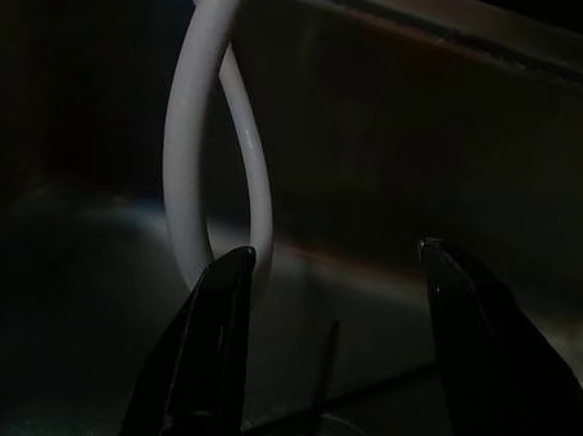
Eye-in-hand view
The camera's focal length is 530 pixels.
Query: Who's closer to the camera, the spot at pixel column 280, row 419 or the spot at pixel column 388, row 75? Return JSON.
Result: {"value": "spot at pixel column 388, row 75"}
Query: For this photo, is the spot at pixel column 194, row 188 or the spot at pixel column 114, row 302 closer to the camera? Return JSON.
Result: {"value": "spot at pixel column 194, row 188"}
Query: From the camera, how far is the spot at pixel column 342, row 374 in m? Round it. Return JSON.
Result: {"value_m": 0.34}
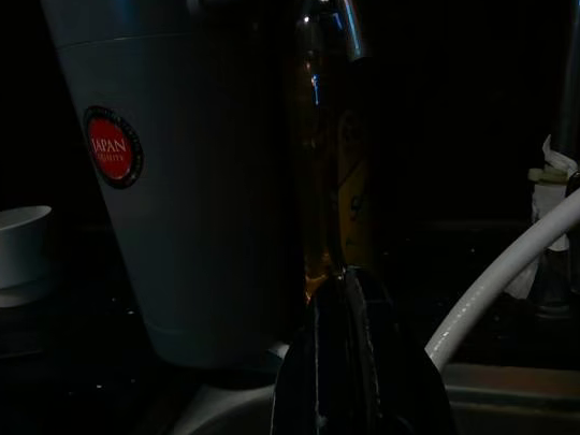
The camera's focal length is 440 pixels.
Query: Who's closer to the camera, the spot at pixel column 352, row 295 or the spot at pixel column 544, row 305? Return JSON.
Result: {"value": "spot at pixel column 352, row 295"}
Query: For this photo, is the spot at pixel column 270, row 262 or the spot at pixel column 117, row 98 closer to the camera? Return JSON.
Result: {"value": "spot at pixel column 117, row 98"}
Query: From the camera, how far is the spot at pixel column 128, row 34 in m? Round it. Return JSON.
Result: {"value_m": 0.23}
